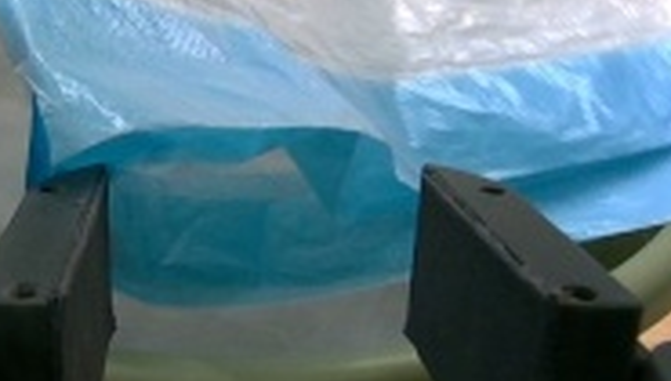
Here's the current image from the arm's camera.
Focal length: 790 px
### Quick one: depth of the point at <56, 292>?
0.074 m

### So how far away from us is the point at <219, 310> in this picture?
0.151 m

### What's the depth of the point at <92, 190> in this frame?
0.105 m

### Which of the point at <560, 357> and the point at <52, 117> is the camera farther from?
The point at <52, 117>

